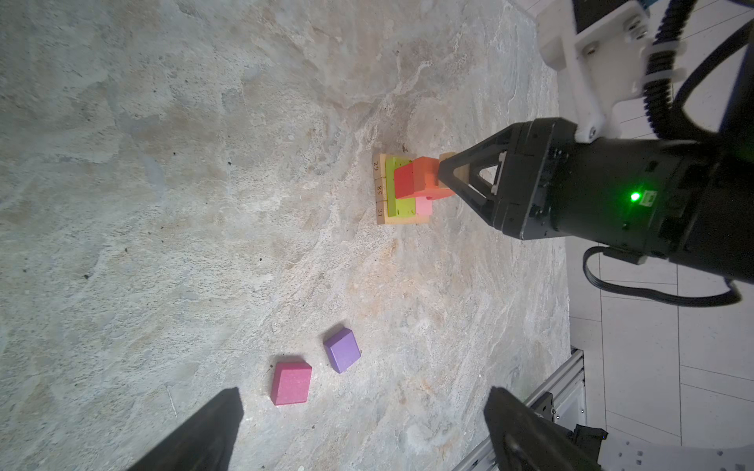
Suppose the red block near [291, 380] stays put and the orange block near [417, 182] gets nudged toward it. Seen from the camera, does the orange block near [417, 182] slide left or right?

Left.

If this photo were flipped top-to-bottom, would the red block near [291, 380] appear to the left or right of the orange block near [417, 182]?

Left.

